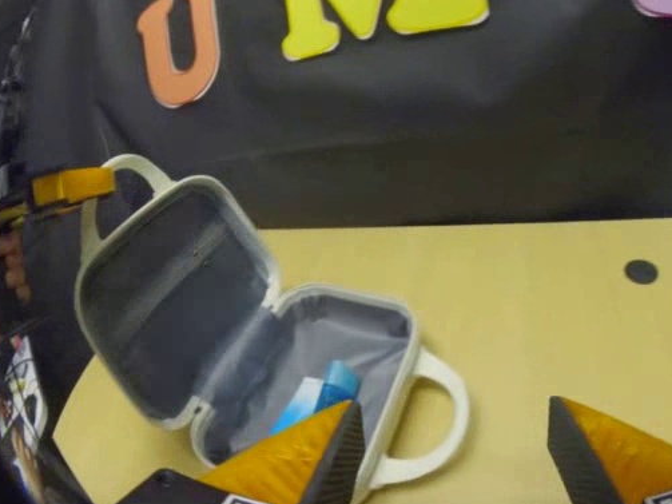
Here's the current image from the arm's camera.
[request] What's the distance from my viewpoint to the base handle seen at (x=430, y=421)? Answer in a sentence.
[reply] The camera is 42.2 centimeters from the base handle seen at (x=430, y=421).
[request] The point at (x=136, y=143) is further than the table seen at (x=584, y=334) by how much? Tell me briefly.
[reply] 58.3 centimeters behind.
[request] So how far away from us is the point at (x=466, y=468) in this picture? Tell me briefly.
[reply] Close to 35.4 centimeters.
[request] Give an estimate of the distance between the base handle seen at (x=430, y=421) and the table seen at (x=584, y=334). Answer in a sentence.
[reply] I'd say 22.2 centimeters.
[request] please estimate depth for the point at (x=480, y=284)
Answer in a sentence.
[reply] It's roughly 58.9 centimeters from the lens.
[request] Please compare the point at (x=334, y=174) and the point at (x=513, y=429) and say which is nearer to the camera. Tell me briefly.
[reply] Closer: the point at (x=513, y=429)
